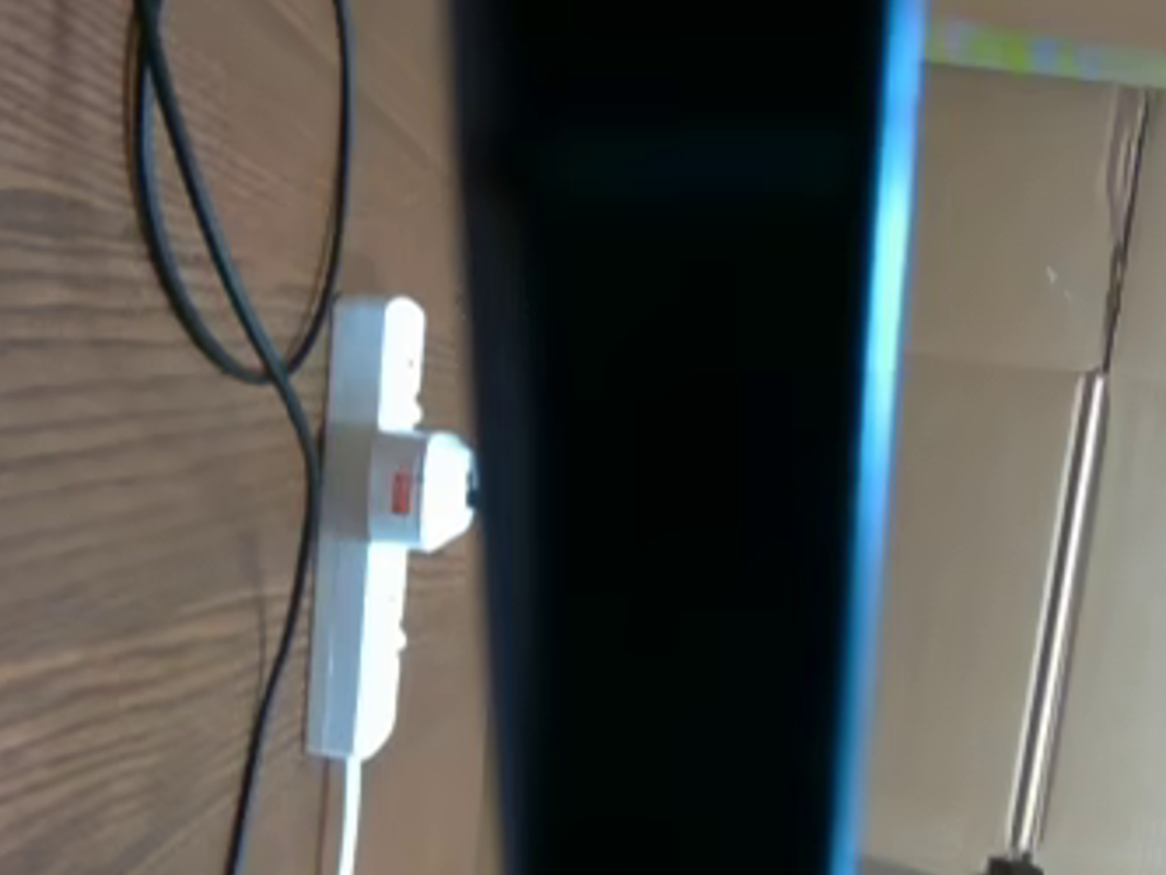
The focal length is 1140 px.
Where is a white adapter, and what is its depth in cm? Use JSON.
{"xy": [393, 467], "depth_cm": 47.2}
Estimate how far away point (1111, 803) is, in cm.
91.3
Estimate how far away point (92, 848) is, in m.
0.34
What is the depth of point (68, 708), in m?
0.32
